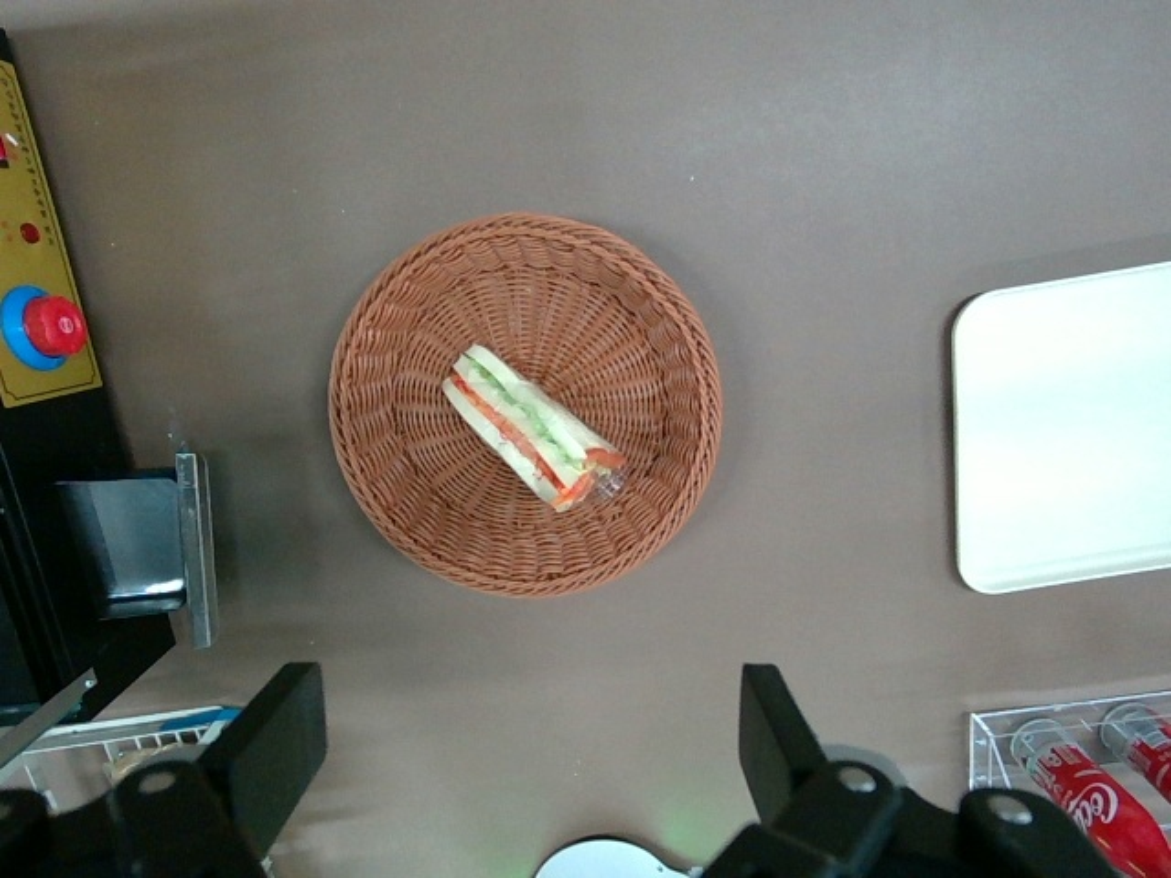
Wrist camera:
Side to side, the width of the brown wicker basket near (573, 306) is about 29.1 cm.
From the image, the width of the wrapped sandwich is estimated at 5.2 cm.
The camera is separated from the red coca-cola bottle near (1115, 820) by 58.2 cm.
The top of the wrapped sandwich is 13.0 cm above the table.
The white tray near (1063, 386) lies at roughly 57.9 cm from the camera.
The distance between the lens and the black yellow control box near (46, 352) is 50.6 cm.
